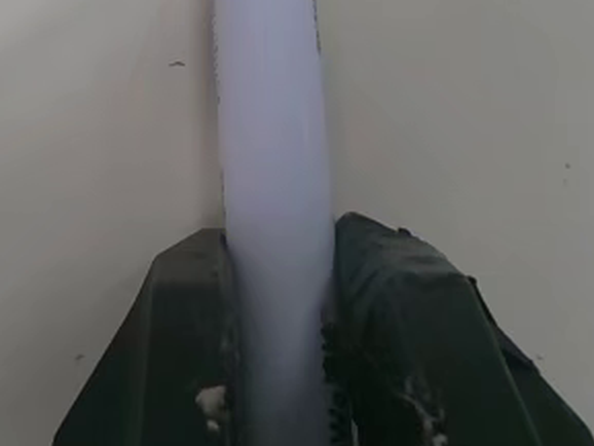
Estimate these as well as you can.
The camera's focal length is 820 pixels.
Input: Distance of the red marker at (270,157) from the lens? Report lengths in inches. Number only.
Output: 3.7
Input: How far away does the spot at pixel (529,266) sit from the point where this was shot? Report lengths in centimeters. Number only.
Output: 10.5
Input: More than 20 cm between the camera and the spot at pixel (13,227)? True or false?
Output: false
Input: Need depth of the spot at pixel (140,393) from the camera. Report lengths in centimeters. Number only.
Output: 6.7
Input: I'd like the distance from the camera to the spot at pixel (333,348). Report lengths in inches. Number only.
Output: 3.5
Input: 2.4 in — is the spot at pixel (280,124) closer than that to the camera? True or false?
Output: false
